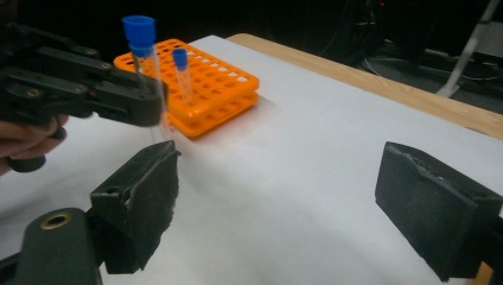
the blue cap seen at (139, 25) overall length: 0.9 inches
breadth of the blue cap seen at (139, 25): 0.7 inches
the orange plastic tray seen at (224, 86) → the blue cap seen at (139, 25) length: 7.9 inches
